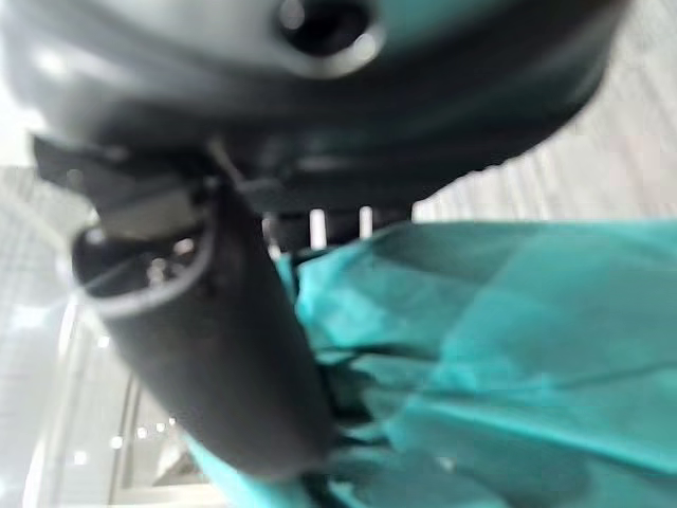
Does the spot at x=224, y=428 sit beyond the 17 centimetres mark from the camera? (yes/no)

no

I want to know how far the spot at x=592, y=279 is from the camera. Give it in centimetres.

10.1

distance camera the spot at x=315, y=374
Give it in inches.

3.7

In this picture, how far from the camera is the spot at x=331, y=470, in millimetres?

97

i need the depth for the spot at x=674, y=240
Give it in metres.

0.109

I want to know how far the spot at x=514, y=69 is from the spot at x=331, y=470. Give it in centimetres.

11.0

